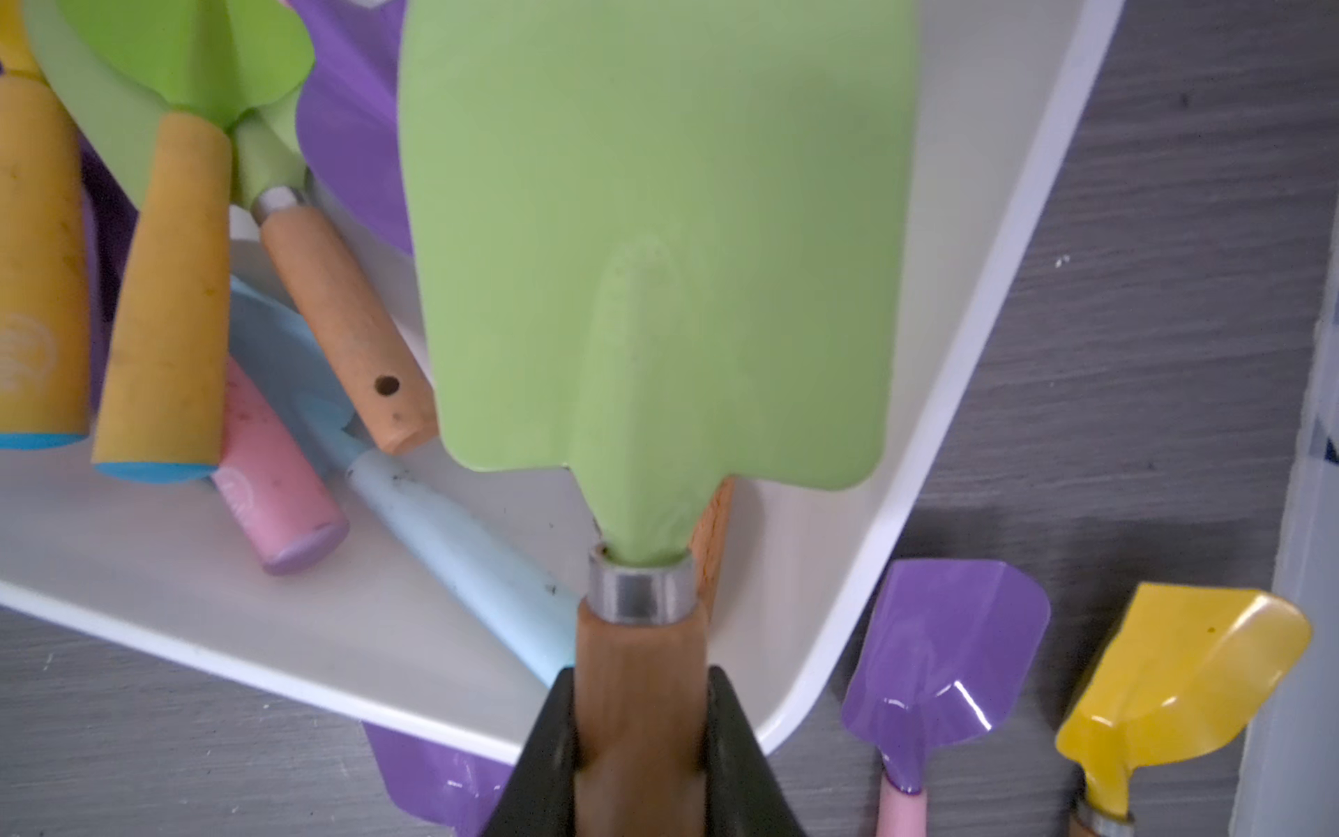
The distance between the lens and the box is 113 millimeters.
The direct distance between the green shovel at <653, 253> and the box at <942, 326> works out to 83 millimeters.
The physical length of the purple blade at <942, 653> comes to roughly 100 millimeters.
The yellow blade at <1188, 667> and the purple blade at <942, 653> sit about 104 millimeters from each other.
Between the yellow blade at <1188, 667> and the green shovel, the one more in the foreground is the green shovel.
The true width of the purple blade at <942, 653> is 65 millimeters.
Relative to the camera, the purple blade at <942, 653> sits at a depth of 178 millimeters.
